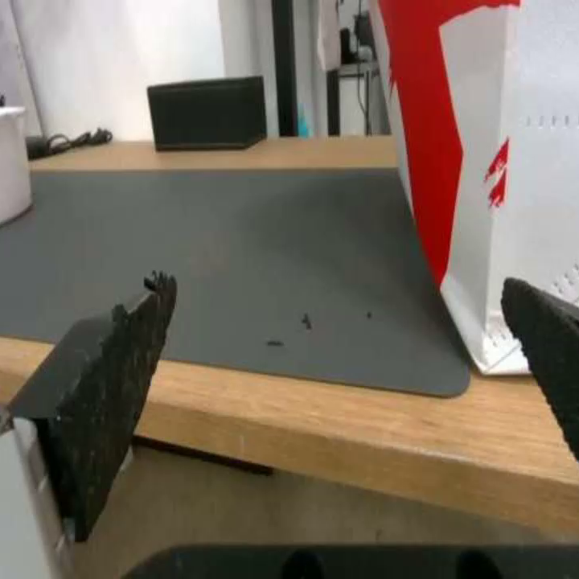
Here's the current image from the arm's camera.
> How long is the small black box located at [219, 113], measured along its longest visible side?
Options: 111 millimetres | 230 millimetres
230 millimetres
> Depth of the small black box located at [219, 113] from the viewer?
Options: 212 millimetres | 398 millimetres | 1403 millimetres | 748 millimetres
748 millimetres
